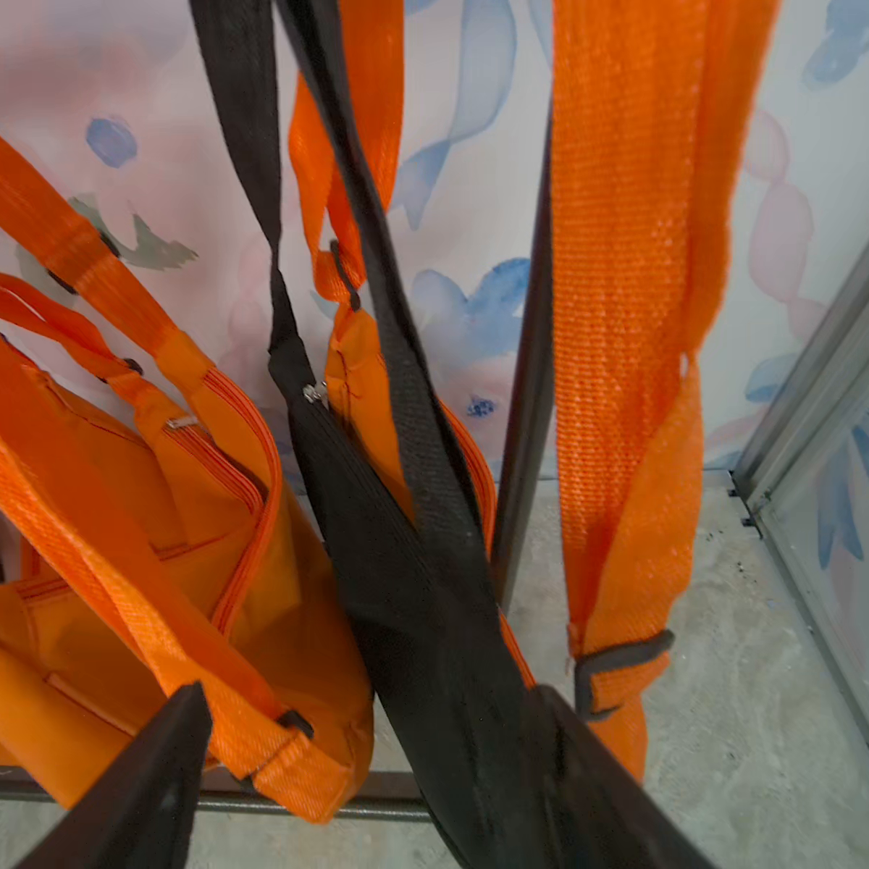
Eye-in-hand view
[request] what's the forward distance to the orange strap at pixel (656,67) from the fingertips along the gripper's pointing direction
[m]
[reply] Along the tool axis, the orange strap at pixel (656,67) sits beyond the tool tip by 0.020 metres.
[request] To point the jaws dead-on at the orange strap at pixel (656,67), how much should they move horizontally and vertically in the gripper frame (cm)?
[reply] The alignment correction needed for the orange strap at pixel (656,67) in the gripper's own frame is 3.9 centimetres right and 10.0 centimetres up.
